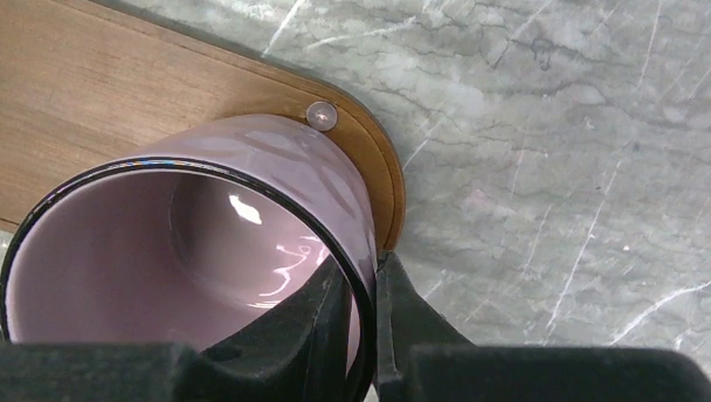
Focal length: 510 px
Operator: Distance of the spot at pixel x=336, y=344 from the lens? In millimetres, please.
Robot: 79
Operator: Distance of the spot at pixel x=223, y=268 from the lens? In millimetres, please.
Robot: 196
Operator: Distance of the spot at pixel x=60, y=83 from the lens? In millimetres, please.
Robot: 194
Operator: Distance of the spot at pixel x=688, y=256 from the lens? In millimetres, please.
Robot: 230
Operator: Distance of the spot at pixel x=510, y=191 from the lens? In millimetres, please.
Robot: 224
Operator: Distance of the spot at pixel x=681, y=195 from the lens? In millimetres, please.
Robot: 220
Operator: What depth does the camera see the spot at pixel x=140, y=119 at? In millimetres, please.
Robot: 196
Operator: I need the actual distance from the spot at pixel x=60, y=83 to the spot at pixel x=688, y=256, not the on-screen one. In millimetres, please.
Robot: 279
